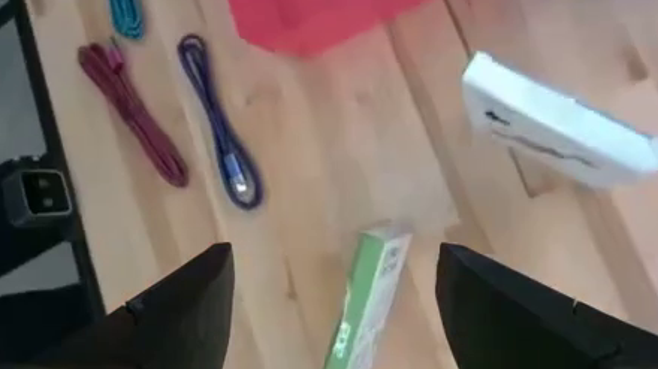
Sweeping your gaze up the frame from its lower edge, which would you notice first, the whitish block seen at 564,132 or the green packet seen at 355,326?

the green packet

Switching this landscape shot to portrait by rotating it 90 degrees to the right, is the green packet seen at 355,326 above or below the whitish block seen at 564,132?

above

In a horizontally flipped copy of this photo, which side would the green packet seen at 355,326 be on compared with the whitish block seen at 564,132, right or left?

right

